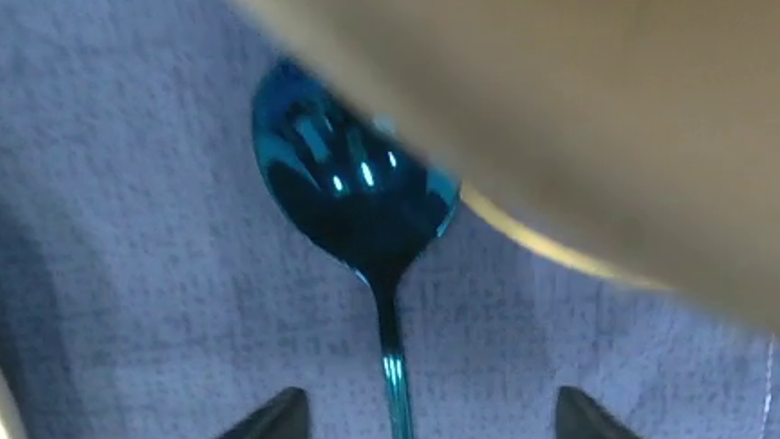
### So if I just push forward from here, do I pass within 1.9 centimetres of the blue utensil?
No

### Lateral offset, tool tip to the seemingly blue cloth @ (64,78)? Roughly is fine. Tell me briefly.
It comes to 7 centimetres to the left.

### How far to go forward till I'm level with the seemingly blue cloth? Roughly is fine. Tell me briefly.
4 centimetres or so.

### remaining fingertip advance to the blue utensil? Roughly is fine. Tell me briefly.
Estimated 3 centimetres.

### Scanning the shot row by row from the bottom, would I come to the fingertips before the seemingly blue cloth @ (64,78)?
Yes.

